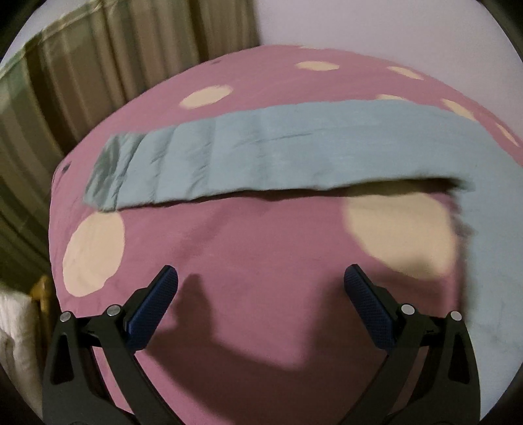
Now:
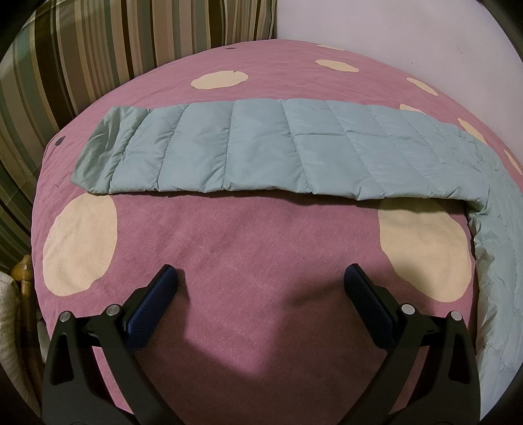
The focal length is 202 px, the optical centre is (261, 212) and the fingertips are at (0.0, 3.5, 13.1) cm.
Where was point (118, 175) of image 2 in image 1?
[122, 193]
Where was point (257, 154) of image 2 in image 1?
[232, 162]
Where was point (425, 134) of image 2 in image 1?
[397, 120]
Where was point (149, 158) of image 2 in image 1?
[146, 176]
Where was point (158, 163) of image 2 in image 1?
[154, 180]
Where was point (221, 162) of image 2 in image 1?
[203, 173]
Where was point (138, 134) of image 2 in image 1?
[135, 157]
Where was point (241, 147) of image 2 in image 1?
[220, 158]
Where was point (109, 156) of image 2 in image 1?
[113, 179]
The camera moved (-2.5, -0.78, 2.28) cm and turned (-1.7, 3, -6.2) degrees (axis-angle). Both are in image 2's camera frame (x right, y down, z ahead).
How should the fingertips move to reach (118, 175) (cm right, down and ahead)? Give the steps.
Match in image 1: (122, 193)
Lens distortion: too large to triangulate
Depth by eye ≈ 14.0 cm
Right of the camera ≈ -12.3 cm
Down from the camera ≈ -3.2 cm
Offset = (right, down, depth) − fingertips = (-12.3, -3.2, 14.0) − (0.0, 3.5, 13.1) = (-12.3, -6.7, 0.9) cm
Between the fingers? no
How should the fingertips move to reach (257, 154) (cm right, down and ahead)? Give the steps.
Match in image 1: (232, 162)
Lens distortion: small
Without the rotation = (232, 162) rotated by (1.7, -3, 6.2) degrees = (227, 152)
Parallax in x = 227 − 257 = -30 px
Pixels from centre = 227 − 261 = -34 px
Depth = (focal length × move right − pixels from centre × move ahead) ÷ parallax = (202 × (-2.5) − (-34) × 2.28) ÷ (-30) = (-505 − (-77.52)) ÷ (-30) = -427.48 ÷ (-30) = 14.2 cm
Right of the camera = (x − centre x) × depth ÷ focal length = (257 − 261) × 14.2 ÷ 202 = -0.3 cm
Down from the camera = (y − centre y) × depth ÷ focal length = (154 − 212) × 14.2 ÷ 202 = -4.1 cm
Offset = (right, down, depth) − fingertips = (-0.3, -4.1, 14.2) − (0.0, 3.5, 13.1) = (-0.3, -7.6, 1.1) cm
Between the fingers? no
